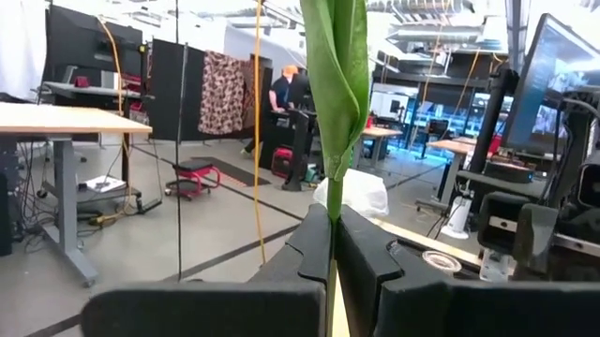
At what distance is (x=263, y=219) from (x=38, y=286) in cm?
172.3

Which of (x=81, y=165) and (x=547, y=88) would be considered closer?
(x=547, y=88)

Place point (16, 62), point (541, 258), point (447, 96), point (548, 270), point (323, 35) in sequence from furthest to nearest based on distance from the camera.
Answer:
point (447, 96) > point (16, 62) > point (548, 270) > point (541, 258) > point (323, 35)

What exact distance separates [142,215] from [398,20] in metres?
4.666

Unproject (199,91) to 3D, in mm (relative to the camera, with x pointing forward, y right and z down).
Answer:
(5439, -1856, -1446)

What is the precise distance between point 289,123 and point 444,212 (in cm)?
240.6

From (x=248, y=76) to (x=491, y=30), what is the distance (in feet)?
14.268

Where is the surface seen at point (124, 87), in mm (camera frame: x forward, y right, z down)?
(2393, -1417, -670)

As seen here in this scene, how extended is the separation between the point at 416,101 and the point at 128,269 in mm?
5027

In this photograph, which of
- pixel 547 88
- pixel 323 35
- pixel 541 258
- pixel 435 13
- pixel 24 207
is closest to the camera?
pixel 323 35

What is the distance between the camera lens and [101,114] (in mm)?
1848

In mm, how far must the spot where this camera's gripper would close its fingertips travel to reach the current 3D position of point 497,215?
291

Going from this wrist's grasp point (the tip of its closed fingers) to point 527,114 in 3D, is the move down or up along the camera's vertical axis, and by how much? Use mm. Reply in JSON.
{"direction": "up", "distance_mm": 212}

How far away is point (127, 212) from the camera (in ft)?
8.441

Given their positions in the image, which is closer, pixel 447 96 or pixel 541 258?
pixel 541 258

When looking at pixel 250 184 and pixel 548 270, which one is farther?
pixel 250 184

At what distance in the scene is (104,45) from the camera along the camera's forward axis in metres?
2.196

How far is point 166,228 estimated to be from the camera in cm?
246.4

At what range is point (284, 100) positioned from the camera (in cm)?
438.8

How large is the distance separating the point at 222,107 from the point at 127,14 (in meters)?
2.098

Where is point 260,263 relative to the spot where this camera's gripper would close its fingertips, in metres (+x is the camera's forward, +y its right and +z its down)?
(2.084, -0.317, 0.646)

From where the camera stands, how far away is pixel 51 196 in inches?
97.49

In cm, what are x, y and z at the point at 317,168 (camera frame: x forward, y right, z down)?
(437.4, 21.2, -5.2)

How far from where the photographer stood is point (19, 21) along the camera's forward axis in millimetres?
2753

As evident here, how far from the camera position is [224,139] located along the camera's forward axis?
6260 mm

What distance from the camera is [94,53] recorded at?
2175 mm

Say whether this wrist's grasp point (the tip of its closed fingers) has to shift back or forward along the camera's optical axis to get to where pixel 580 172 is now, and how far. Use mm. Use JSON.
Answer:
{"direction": "forward", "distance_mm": 175}
